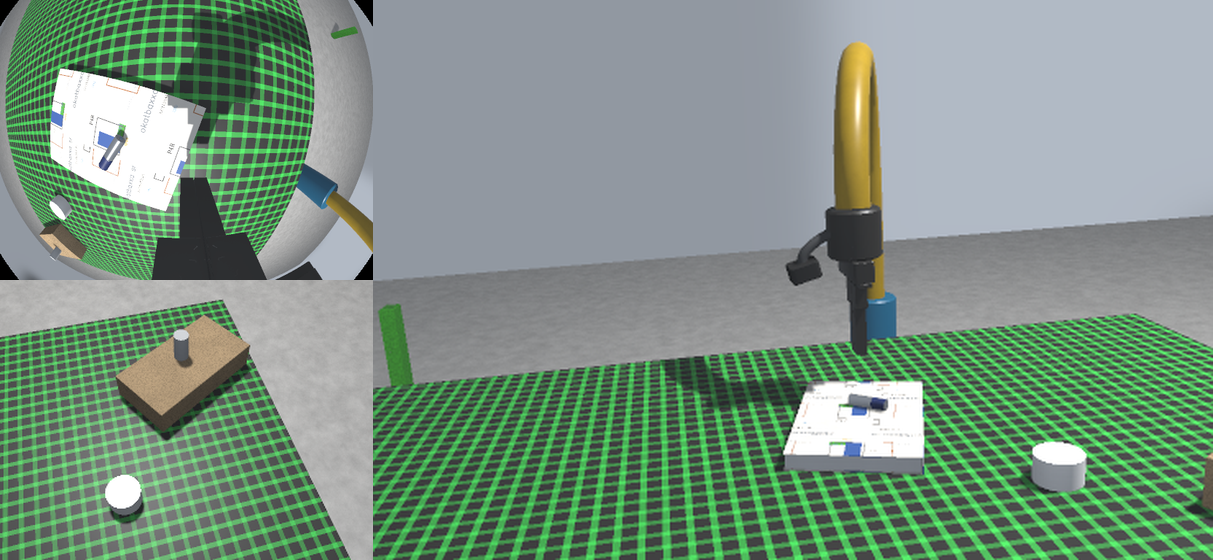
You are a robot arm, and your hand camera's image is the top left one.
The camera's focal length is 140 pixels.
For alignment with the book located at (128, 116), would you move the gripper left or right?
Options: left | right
left
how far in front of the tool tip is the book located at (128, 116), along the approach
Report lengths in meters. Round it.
0.04 m
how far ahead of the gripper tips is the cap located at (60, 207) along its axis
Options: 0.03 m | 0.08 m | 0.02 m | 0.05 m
0.03 m
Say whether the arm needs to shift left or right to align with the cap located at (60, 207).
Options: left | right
left
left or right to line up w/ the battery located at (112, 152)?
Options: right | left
left
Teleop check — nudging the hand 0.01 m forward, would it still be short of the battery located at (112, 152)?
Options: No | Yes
Yes
